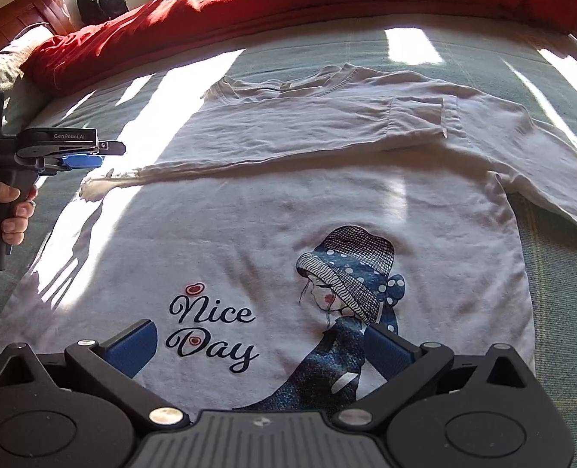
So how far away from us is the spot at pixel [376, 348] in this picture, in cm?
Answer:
The spot at pixel [376, 348] lies at roughly 12.0 cm from the camera.
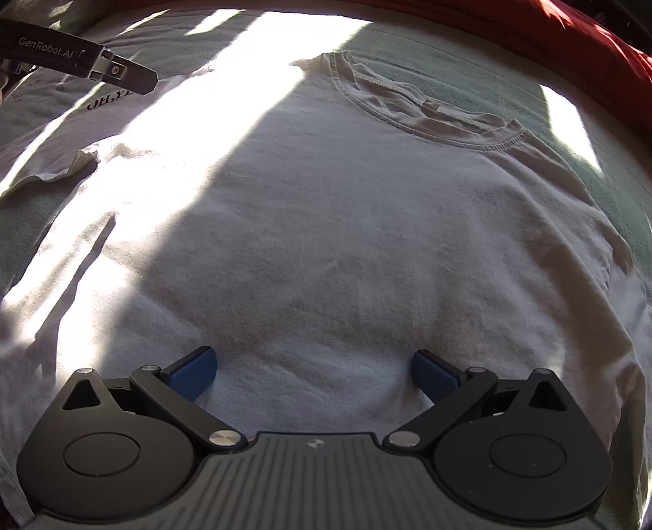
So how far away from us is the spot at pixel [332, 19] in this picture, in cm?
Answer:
The spot at pixel [332, 19] lies at roughly 36.4 cm from the camera.
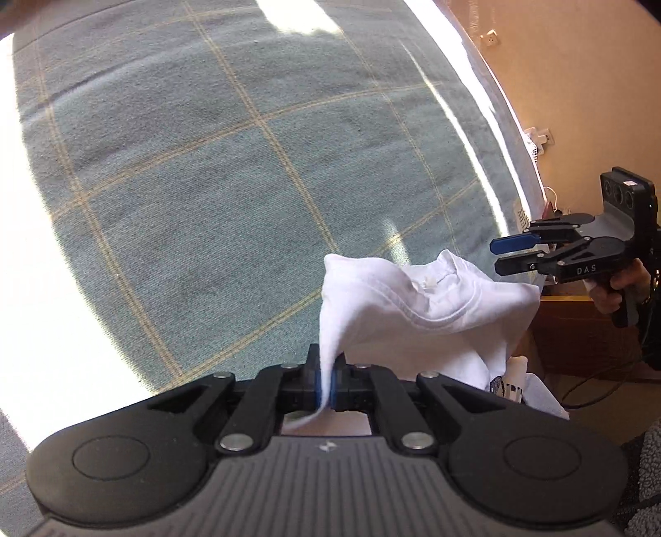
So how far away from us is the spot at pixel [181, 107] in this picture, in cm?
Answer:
The spot at pixel [181, 107] lies at roughly 18.1 cm from the camera.
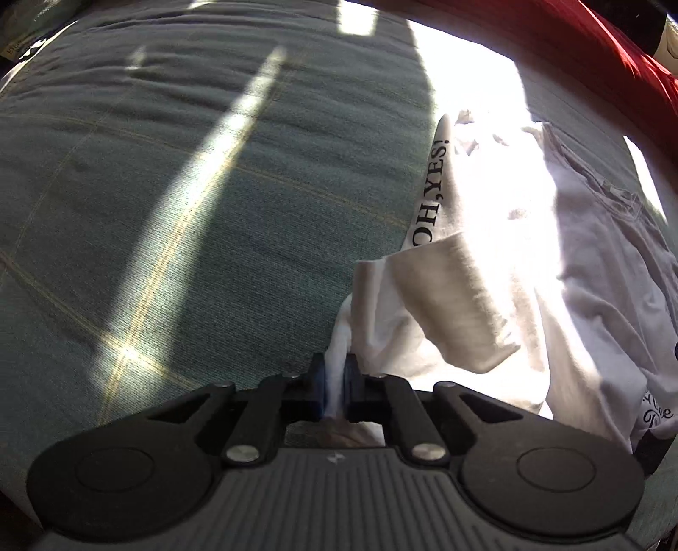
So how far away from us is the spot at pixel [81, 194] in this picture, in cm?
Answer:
The spot at pixel [81, 194] lies at roughly 18.0 cm from the camera.
